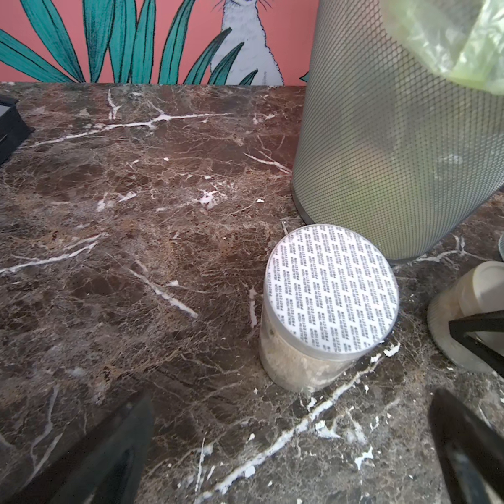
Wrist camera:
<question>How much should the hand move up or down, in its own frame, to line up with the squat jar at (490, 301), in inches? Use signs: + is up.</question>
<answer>-2.3</answer>
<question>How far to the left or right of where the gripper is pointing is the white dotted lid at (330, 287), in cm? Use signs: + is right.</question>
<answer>2.5</answer>
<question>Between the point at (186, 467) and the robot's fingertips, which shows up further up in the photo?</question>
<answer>the robot's fingertips</answer>
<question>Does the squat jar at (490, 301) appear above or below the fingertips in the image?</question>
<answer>above</answer>
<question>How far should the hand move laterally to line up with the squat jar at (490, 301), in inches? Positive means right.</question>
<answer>6.7</answer>
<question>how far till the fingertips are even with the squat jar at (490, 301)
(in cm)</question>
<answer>13.0</answer>
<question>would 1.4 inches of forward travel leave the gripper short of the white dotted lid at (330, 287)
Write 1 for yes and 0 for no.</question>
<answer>1</answer>
